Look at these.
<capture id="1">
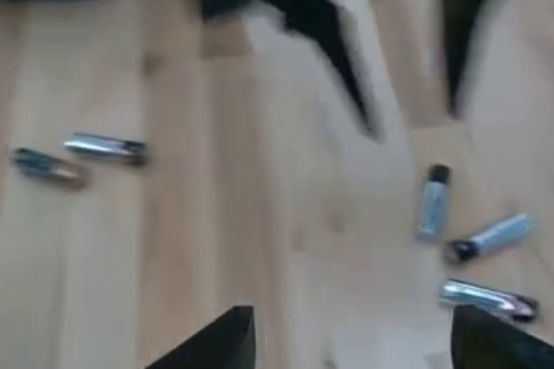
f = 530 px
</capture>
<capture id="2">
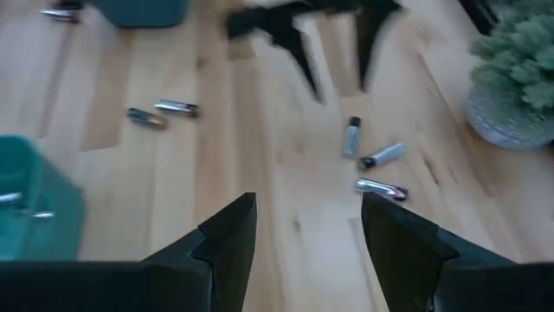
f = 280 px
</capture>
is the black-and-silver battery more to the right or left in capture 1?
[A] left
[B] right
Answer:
A
